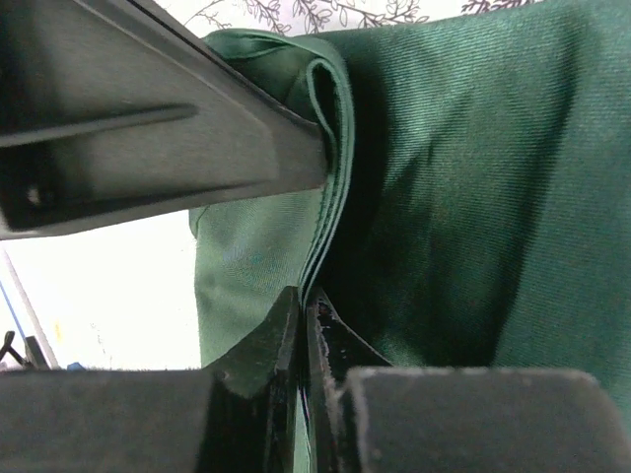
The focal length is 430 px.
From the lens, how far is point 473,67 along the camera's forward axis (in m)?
0.10

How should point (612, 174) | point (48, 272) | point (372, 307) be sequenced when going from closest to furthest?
1. point (612, 174)
2. point (372, 307)
3. point (48, 272)

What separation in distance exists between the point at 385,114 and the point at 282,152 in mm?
33

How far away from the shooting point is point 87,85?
100 millimetres

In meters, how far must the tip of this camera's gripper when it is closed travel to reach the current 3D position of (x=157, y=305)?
0.15

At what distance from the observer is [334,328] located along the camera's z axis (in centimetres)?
10.0

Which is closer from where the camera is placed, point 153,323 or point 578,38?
point 578,38

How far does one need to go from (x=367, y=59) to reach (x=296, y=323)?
7.6 centimetres

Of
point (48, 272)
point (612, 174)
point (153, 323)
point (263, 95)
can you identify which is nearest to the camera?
point (612, 174)

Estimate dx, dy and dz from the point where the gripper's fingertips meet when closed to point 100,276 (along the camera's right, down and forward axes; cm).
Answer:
(-16.4, 1.1, 17.7)

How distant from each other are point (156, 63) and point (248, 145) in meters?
0.03

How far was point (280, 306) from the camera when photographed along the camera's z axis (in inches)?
4.64

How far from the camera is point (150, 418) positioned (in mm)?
31

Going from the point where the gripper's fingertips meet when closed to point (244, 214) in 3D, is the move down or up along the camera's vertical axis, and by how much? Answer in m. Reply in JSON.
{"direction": "up", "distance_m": 0.028}

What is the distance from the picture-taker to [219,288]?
174 millimetres

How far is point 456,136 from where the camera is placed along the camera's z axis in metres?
0.11

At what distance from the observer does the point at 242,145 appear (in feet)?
0.35

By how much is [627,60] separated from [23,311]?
68.1cm

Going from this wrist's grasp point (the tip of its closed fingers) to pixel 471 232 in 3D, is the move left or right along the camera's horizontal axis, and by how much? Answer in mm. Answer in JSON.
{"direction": "right", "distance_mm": 44}

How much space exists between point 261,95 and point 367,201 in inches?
1.75

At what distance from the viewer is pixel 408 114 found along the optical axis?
0.379 ft

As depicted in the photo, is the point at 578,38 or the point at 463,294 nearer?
the point at 578,38

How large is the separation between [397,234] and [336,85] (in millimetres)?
46

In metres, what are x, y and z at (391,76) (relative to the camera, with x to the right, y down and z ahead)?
(0.021, -0.044, 0.117)

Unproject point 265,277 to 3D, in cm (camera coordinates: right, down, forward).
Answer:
(-1.8, 1.5, 15.5)

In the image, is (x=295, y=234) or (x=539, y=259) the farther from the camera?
(x=295, y=234)

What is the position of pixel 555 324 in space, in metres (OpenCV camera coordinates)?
(0.055, 0.020, 0.098)
